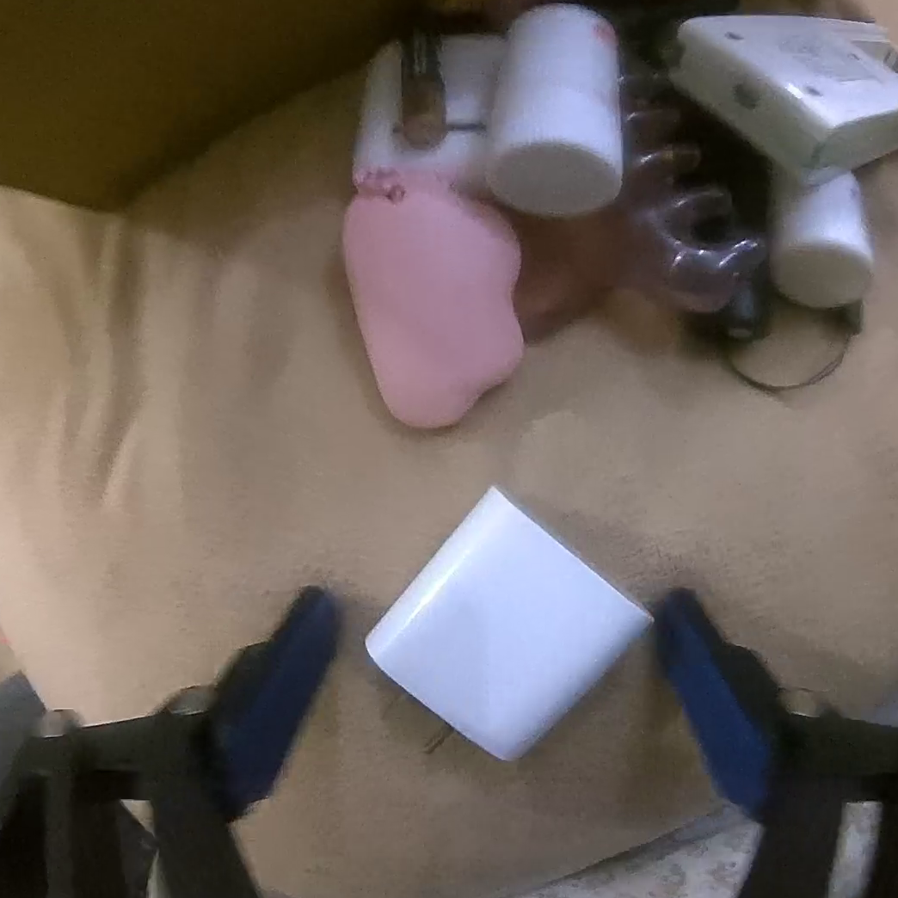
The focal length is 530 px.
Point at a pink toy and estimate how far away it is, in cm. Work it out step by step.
Position in the image: (433, 261)
Opposite edges: (356, 311), (517, 276)
Apparent size = √((517 − 356)² + (311 − 276)²) = 165 px
Actual size ≈ 3.6 cm
Distance from the camera = focal length × actual size ÷ apparent size = 530 × 3.6 ÷ 165 = 11.6 cm
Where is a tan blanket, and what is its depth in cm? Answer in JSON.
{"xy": [170, 443], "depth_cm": 12.3}
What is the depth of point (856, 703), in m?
0.120
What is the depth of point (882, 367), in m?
0.118
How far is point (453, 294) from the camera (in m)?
0.108
